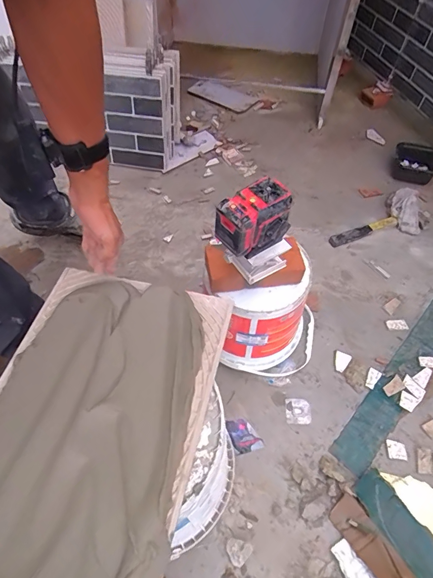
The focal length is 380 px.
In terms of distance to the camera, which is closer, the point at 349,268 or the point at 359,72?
the point at 349,268

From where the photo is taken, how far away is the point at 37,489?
0.47 meters

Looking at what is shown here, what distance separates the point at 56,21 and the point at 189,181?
1139mm

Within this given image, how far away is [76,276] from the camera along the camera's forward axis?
2.138 ft

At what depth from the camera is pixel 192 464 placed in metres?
0.50

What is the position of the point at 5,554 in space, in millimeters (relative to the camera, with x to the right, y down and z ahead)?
(-236, 298, 426)

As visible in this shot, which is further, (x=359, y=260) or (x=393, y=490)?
(x=359, y=260)

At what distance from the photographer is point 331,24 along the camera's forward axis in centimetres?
188.8

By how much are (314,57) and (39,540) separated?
282.9 centimetres

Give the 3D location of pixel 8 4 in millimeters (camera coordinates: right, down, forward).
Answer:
(-191, -260, 348)

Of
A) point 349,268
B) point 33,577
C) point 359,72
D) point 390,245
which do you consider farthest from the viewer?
point 359,72

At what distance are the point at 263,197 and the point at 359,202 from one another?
109.7 cm

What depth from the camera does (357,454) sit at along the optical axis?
2.885ft

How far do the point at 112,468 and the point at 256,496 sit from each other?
468 millimetres

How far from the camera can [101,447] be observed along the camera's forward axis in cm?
48.8

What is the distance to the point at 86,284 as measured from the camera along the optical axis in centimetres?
63.6

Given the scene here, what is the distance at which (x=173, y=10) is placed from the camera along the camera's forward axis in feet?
6.84

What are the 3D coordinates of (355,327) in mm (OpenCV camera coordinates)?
(410, 113, 1121)

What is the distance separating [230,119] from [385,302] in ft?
3.67

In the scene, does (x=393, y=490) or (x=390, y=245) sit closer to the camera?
(x=393, y=490)

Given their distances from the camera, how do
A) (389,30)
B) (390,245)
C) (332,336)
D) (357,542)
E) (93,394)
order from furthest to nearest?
(389,30) > (390,245) > (332,336) > (357,542) > (93,394)

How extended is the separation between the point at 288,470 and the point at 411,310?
66.7 centimetres

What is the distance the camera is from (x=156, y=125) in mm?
1353
